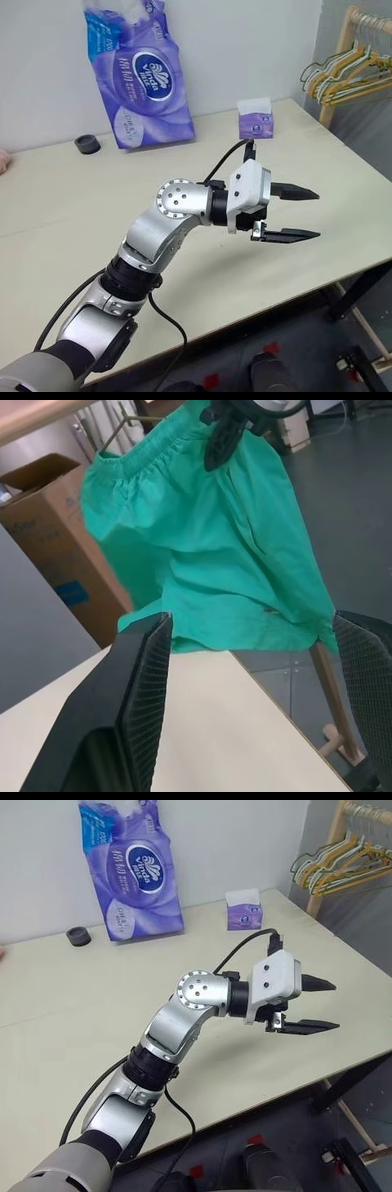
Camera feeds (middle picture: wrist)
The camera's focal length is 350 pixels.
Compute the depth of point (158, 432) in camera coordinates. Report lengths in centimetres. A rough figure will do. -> 37
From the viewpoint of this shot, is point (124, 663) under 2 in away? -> no
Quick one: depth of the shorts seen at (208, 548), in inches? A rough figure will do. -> 17
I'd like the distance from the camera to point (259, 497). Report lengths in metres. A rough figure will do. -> 0.37
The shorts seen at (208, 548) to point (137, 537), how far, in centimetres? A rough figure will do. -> 9
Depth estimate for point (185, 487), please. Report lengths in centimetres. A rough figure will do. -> 39
